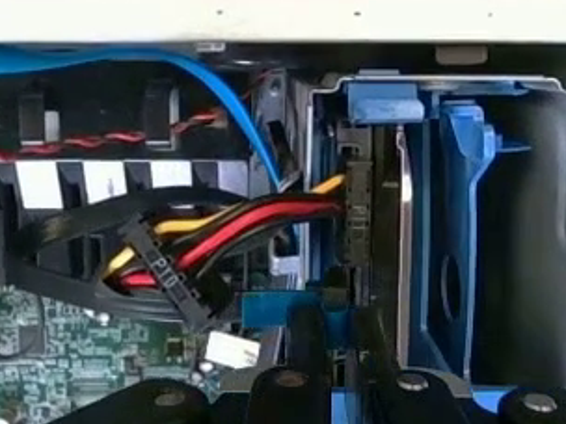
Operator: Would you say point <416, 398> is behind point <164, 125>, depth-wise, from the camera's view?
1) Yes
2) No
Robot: 2
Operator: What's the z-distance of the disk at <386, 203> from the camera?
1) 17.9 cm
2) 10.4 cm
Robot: 1
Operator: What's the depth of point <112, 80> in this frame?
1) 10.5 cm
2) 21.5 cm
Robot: 2
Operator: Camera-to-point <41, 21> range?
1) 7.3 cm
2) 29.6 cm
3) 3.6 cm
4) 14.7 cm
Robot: 4
